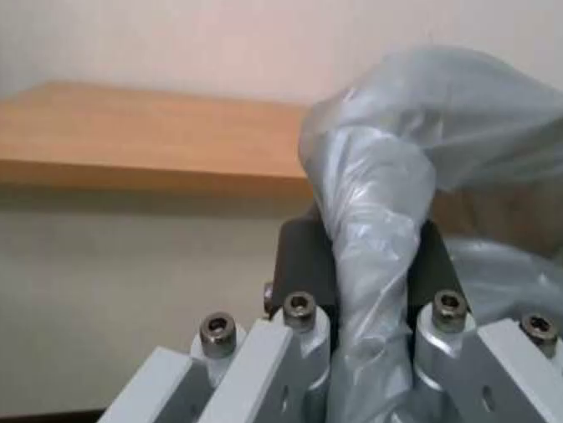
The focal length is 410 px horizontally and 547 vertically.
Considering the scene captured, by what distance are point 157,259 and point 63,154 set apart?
0.080 meters

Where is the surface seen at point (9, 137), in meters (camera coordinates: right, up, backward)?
(-0.185, 0.038, -0.291)

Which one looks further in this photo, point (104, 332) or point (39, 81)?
point (39, 81)

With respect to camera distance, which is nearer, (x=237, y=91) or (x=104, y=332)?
(x=104, y=332)

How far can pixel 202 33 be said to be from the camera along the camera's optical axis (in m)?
0.591

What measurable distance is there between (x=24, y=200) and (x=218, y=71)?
36.9 centimetres

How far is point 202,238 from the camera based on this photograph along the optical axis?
301 millimetres

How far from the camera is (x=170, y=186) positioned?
0.268m

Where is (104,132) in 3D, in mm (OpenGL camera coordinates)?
(-137, 46, -328)

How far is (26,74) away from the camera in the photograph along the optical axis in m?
0.571

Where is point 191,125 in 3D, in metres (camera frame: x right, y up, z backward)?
(-0.084, 0.061, -0.391)

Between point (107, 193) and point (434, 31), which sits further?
point (434, 31)

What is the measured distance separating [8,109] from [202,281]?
0.203m

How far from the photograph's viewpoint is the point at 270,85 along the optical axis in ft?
2.033

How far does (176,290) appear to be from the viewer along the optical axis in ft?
1.032

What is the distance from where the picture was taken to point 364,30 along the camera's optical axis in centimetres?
62.2

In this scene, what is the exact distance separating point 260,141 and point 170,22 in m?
0.302

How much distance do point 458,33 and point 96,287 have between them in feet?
1.971

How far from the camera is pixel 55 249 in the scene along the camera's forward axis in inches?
11.41

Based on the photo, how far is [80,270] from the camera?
0.972 ft

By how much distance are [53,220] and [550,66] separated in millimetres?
766
